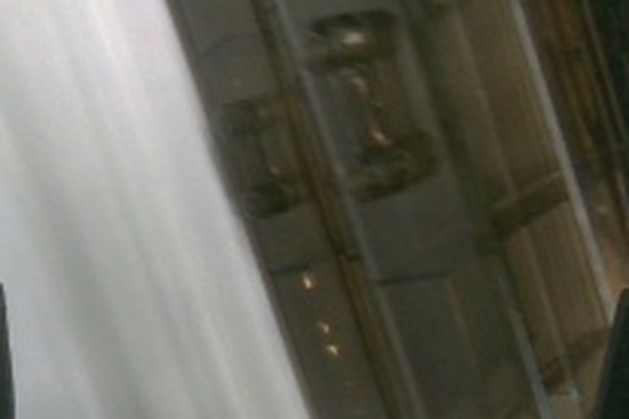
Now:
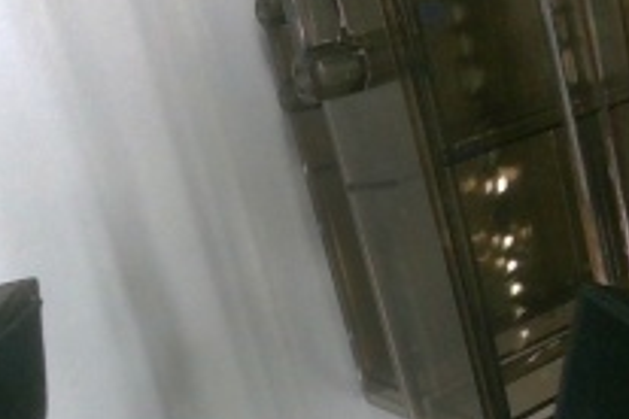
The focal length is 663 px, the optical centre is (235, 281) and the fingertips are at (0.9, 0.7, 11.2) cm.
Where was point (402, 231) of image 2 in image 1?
[451, 321]
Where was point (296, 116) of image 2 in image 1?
[251, 223]
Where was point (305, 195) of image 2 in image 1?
[263, 298]
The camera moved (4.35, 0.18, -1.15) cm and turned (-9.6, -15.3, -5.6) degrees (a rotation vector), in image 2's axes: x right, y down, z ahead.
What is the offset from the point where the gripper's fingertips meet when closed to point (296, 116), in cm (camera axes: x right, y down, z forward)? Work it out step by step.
In image 1: (251, 223)
Lens distortion: small
Corrected for the turn = (251, 223) rotated by (9.6, 15.3, 5.6) degrees = (449, 114)
Shift in x = 449 - 296 = 153 px
Pixels from centre = 449 - 235 = 214 px
Depth = (focal length · move right - pixels from centre · move ahead) / shift = (663 · 4.35 - 214 · (-1.15)) / 153 = (2884.05 - (-246.1)) / 153 = 3130.15 / 153 = 20.5 cm
Right of the camera = (x - centre x) · depth / focal length = (296 - 235) · 20.5 / 663 = 1.9 cm
Down from the camera = (y - centre y) · depth / focal length = (116 - 281) · 20.5 / 663 = -5.1 cm
From the fingertips = (right, down, depth) - fingertips = (1.9, -5.1, 20.5) - (0.9, 0.7, 11.2) = (1.0, -5.8, 9.3) cm
Between the fingers? no
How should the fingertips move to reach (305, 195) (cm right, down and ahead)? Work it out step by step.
In image 1: (263, 298)
Lens distortion: small
Corrected for the turn = (263, 298) rotated by (9.6, 15.3, 5.6) degrees = (452, 196)
Shift in x = 452 - 305 = 147 px
Pixels from centre = 452 - 235 = 217 px
Depth = (focal length · move right - pixels from centre · move ahead) / shift = (663 · 4.35 - 217 · (-1.15)) / 147 = (2884.05 - (-249.55)) / 147 = 3133.6 / 147 = 21.3 cm
Right of the camera = (x - centre x) · depth / focal length = (305 - 235) · 21.3 / 663 = 2.2 cm
Down from the camera = (y - centre y) · depth / focal length = (195 - 281) · 21.3 / 663 = -2.8 cm
From the fingertips = (right, down, depth) - fingertips = (2.2, -2.8, 21.3) - (0.9, 0.7, 11.2) = (1.3, -3.5, 10.1) cm
Between the fingers? no
